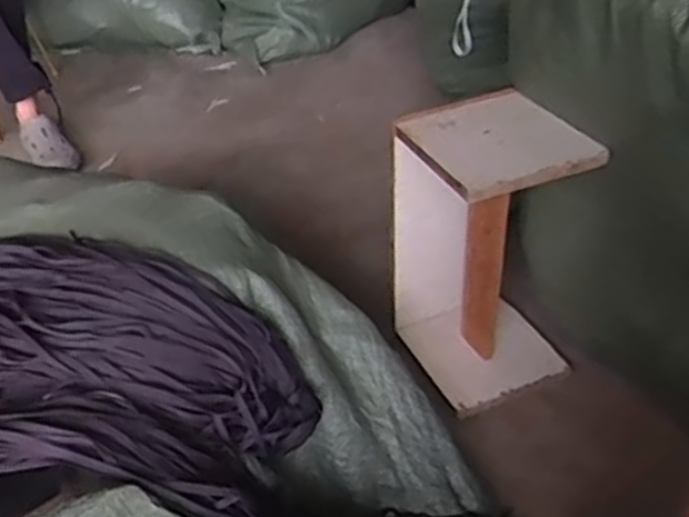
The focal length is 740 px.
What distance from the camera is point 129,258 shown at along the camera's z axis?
2.738 feet

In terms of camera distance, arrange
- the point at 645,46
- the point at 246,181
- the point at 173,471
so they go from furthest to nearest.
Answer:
the point at 246,181, the point at 645,46, the point at 173,471

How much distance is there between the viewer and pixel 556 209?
3.681ft

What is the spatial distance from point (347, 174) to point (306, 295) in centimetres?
82.7

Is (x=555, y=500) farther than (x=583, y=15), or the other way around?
(x=555, y=500)

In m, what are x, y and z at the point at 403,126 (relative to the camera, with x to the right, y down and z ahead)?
(0.086, -0.193, 1.076)

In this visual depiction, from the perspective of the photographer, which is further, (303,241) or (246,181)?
(246,181)

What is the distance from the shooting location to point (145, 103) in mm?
2046

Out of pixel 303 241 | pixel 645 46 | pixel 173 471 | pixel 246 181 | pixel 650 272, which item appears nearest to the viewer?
pixel 173 471

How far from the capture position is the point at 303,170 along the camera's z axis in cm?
188.3

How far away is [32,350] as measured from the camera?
2.434 ft

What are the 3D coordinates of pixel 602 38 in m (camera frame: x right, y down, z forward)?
(0.320, -0.274, 0.925)

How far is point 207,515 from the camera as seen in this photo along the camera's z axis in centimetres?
69.3

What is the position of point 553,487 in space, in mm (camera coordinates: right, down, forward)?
(295, 323, 1067)

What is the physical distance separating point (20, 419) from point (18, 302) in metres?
0.177

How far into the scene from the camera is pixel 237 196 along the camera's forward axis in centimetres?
190.7

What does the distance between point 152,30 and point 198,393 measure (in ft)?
6.438

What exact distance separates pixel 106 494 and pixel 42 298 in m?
0.265

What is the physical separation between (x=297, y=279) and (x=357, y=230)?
2.028 feet

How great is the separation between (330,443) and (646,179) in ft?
1.721

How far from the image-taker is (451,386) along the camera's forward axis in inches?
47.22

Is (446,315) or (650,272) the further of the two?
(446,315)

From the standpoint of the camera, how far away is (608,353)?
1135mm
